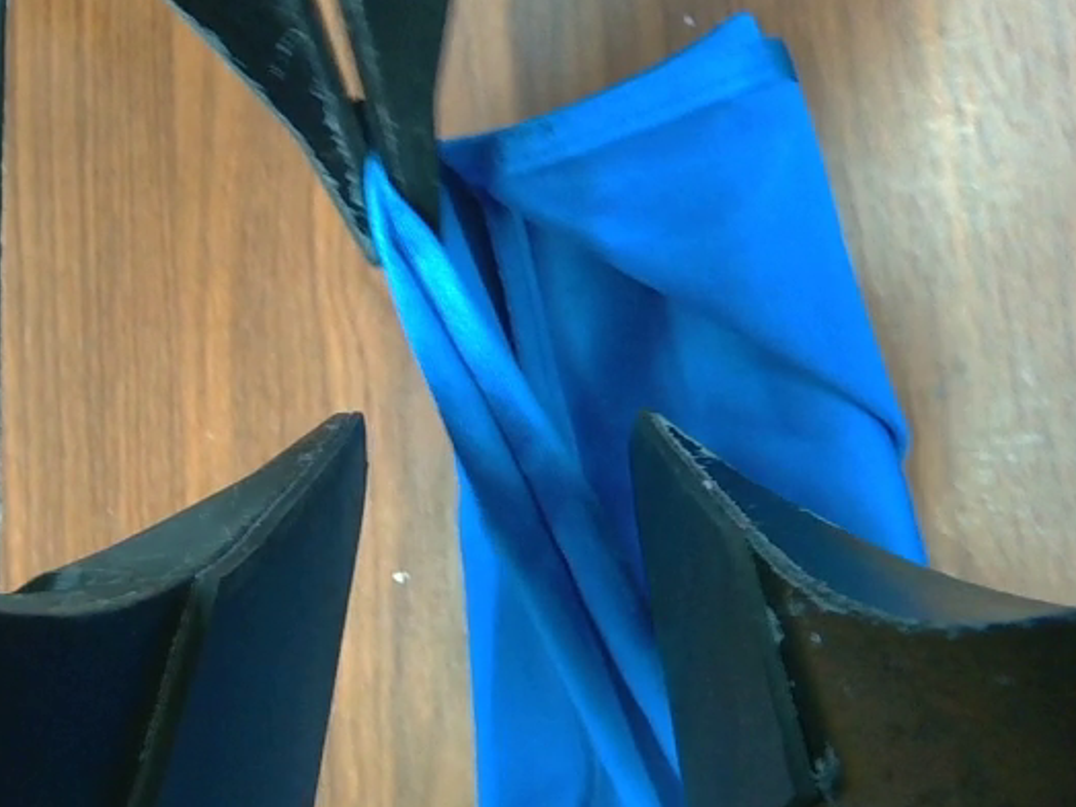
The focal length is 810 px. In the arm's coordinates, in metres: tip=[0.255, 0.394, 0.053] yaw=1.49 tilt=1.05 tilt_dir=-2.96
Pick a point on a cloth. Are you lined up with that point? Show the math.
Cloth: pixel (639, 253)
Where the gripper would land if lowered vertically: (495, 430)
Error right in the image ≈ 0.023 m
Error up in the image ≈ 0.035 m
Image right, in the arm's axes = (cos(yaw), sin(yaw)) = (cos(1.49), sin(1.49)) = (0.081, 0.997)
Image up, in the arm's axes = (-sin(yaw), cos(yaw)) = (-0.997, 0.081)
Move = error right * image right + error up * image up = 0.023 * (0.081, 0.997) + 0.035 * (-0.997, 0.081) = (-0.033, 0.026) m
Goal = tip + move = (0.255, 0.394) + (-0.033, 0.026) = (0.222, 0.420) m
Length of the move = sqrt((-0.033)^2 + 0.026^2) = 0.042 m
Lined up (within 0.02 m)? 0.042 >= 0.02, so no
